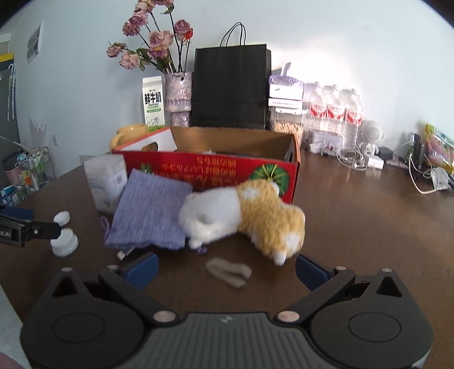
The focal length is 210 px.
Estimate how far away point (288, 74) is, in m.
0.507
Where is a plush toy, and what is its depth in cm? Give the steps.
Pixel: (244, 216)
Edge pixels: (182, 205), (305, 228)
Size in the image = √((305 − 182)² + (228 − 205)²) = 125 px
Real size ≈ 13.0 cm
Depth = focal length × real size ÷ size in the image = 210 × 13.0 ÷ 125 = 21.8 cm
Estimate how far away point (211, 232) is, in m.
0.214
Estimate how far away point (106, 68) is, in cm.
80.2
